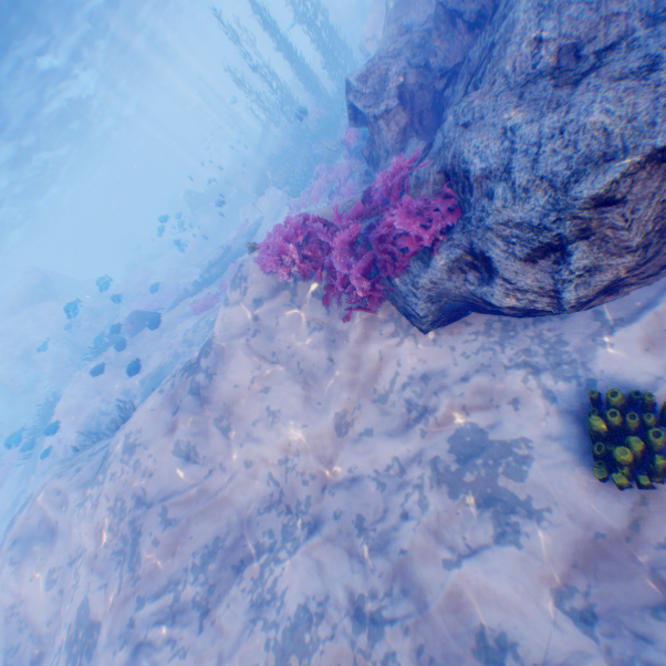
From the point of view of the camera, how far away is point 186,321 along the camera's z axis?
16.8 m

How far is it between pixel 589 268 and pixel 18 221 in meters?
48.0

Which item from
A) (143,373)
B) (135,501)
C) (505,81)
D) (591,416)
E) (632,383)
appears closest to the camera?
(591,416)

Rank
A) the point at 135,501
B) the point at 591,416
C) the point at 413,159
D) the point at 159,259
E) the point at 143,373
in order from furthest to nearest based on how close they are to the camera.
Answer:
the point at 159,259
the point at 143,373
the point at 135,501
the point at 413,159
the point at 591,416

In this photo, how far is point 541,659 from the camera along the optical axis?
341 cm

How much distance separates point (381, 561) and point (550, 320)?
4171 millimetres

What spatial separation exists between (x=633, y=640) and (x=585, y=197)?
4.15 meters

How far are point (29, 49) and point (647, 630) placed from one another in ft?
86.4

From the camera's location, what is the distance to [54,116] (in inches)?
954

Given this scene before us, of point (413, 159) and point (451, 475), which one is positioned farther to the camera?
point (413, 159)

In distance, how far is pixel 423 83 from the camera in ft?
25.7

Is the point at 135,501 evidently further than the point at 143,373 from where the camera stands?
No

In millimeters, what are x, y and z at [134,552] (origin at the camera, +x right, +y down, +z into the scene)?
(-3542, 3911, 6293)

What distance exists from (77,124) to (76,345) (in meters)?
19.3

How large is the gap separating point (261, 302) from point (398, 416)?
3.43 metres

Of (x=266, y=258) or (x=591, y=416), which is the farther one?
(x=266, y=258)

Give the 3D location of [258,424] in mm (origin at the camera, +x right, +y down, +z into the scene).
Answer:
(-1366, 1663, 6446)

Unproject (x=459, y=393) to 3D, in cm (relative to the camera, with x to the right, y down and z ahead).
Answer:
(189, 90, 532)

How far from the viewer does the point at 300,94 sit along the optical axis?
32677 millimetres

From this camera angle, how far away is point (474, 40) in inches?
271

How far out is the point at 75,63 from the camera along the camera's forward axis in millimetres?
21178

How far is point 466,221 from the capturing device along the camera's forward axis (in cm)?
486

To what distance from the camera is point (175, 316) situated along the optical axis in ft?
58.0
